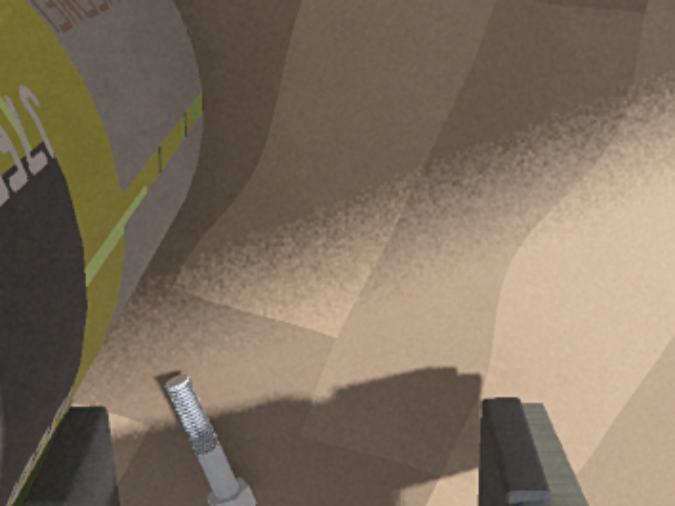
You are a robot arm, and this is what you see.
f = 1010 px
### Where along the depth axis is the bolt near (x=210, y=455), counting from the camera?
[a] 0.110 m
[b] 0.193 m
[b]

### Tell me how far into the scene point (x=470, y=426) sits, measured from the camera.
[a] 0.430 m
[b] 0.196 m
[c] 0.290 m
[b]

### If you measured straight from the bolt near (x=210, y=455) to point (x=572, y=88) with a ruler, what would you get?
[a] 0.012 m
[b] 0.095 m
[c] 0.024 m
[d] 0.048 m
[b]

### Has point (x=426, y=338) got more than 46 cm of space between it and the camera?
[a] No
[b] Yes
[a]

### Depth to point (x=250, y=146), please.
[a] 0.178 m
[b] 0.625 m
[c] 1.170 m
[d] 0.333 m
[a]

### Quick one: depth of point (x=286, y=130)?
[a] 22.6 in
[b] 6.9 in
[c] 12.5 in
[b]

